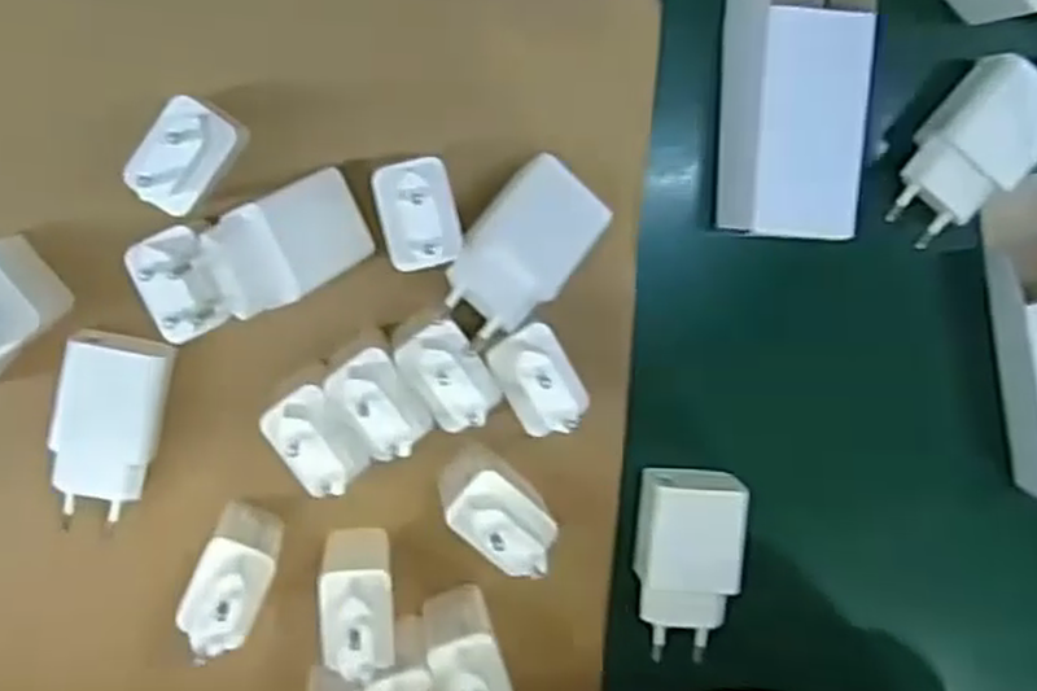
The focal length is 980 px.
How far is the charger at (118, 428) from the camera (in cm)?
39.7
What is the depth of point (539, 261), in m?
0.374
